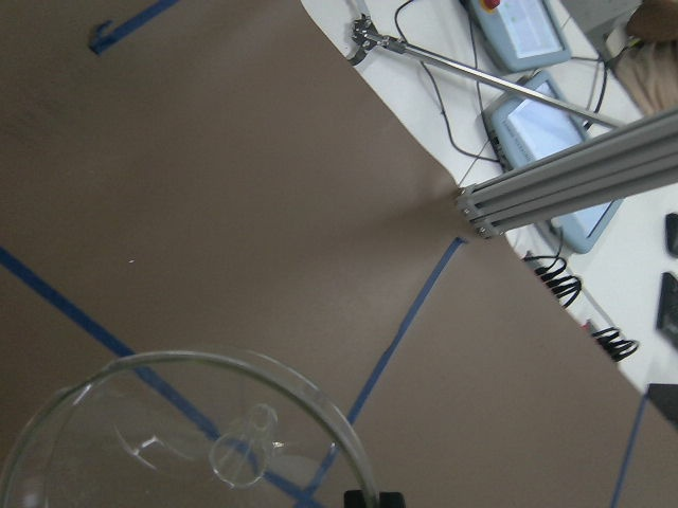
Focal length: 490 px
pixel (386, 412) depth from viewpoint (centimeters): 51.2
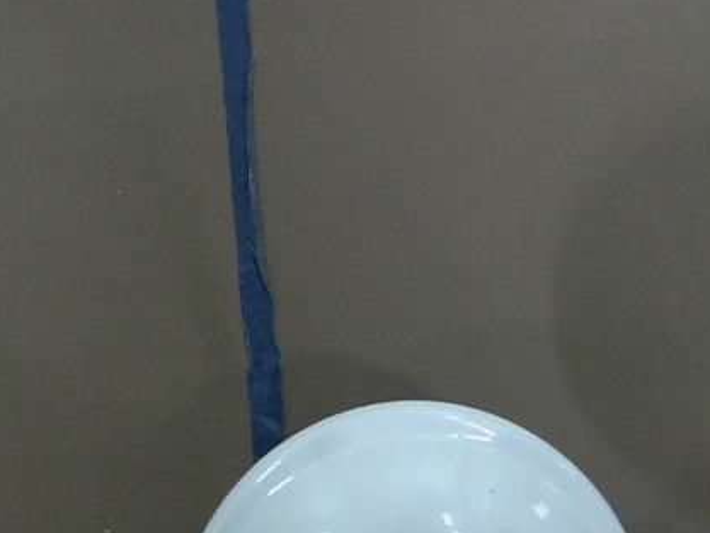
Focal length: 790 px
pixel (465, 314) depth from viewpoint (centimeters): 22.7
